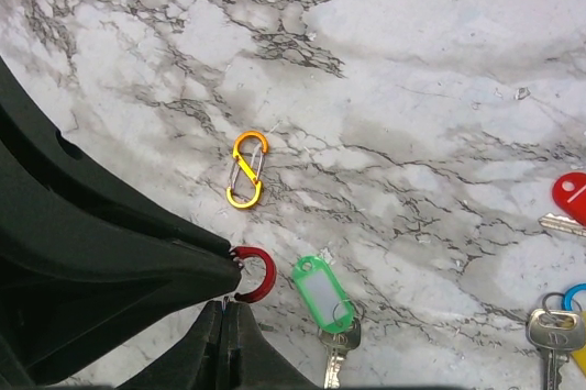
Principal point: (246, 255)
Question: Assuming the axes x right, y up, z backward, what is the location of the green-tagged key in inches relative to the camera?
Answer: (1.8, -0.9, -9.9)

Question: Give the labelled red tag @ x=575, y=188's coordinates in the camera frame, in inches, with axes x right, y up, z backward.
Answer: (6.9, 1.4, -9.0)

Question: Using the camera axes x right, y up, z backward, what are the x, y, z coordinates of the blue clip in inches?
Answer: (6.7, -0.6, -8.6)

